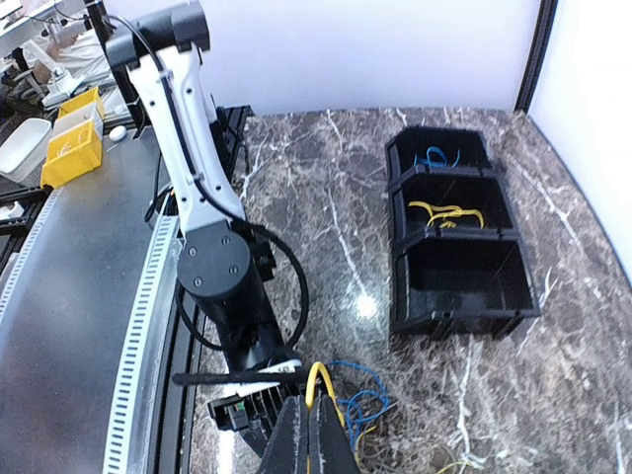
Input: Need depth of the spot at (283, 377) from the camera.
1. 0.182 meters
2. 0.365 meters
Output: 1
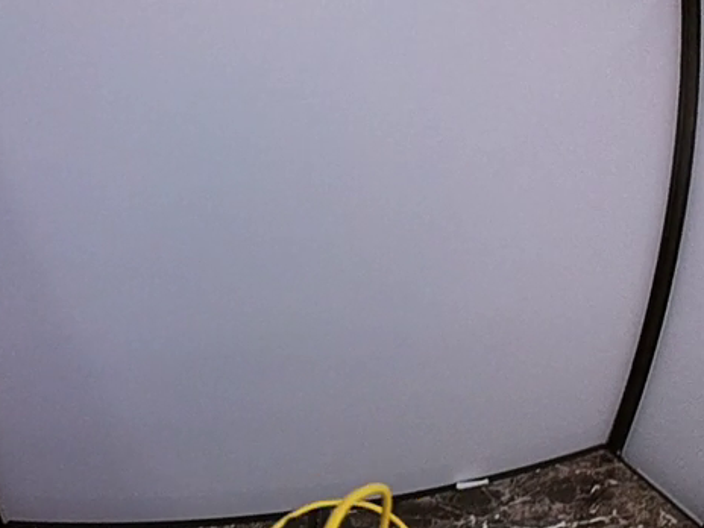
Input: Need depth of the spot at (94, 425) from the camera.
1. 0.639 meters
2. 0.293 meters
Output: 1
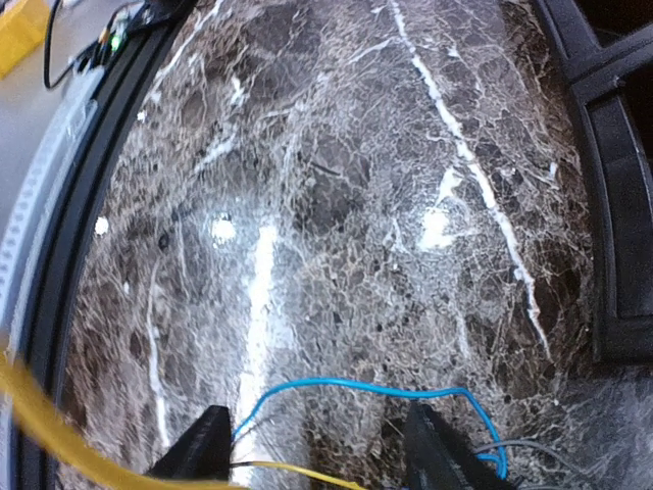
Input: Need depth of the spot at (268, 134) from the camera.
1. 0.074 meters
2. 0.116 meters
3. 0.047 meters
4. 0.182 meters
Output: 4
